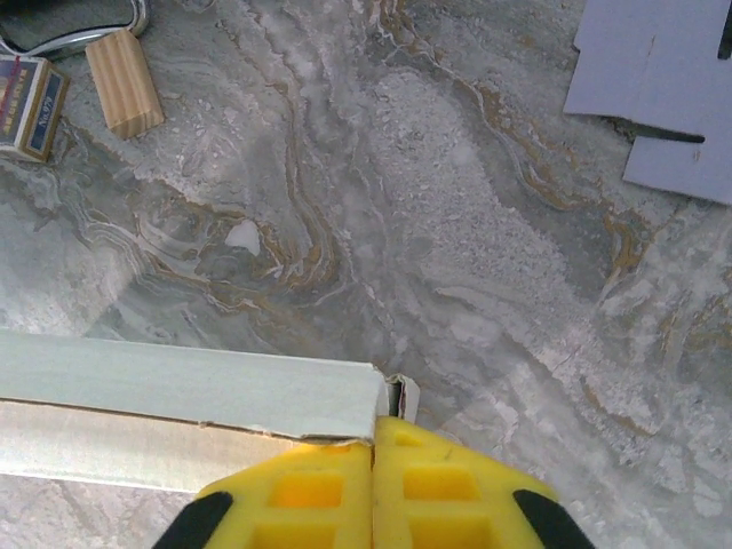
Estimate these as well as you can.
To line up the gripper with the block at pixel (128, 96), which way, right or left, should the block at pixel (128, 96) be moved in the camera's view?
A. right
B. left

A. right

If a tool sits on the right side of the block at pixel (128, 96) in the camera's view and pushes it sideways, will the block at pixel (128, 96) move away from the gripper?
A. no
B. yes

B. yes

